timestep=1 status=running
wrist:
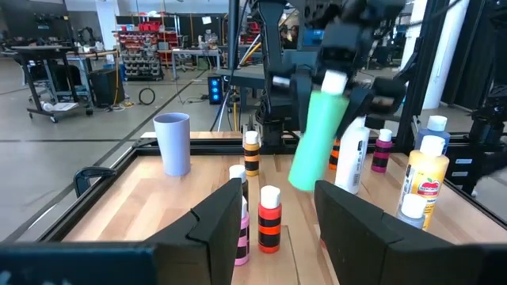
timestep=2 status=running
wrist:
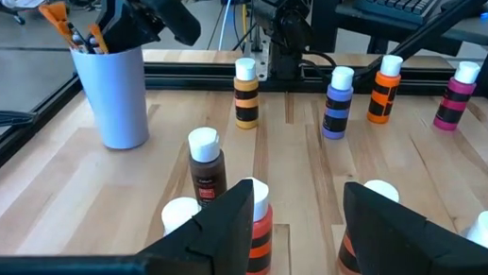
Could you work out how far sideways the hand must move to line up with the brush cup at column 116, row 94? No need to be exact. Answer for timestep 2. About 19 cm to the left, I think.
